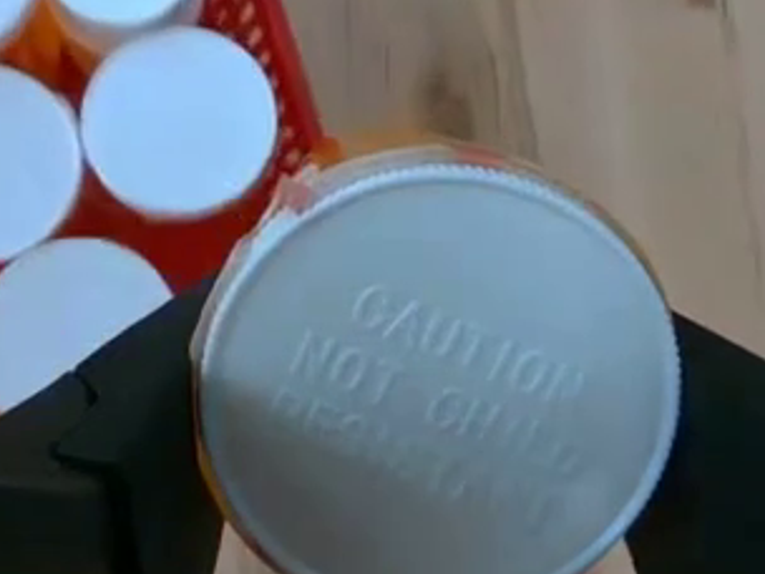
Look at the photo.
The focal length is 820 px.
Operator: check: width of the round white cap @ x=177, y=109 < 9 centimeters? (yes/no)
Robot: yes
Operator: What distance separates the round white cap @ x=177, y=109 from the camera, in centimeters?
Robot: 18.9 centimeters
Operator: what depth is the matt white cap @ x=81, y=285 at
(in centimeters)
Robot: 18.2 centimeters
